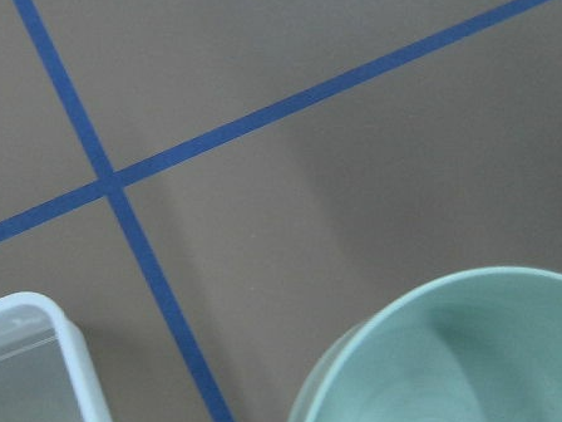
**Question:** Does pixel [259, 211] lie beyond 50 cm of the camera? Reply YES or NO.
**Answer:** NO

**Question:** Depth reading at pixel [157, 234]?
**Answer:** 31.7 cm

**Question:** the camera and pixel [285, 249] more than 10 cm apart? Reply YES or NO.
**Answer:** YES

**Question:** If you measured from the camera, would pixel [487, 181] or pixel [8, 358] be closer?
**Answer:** pixel [8, 358]

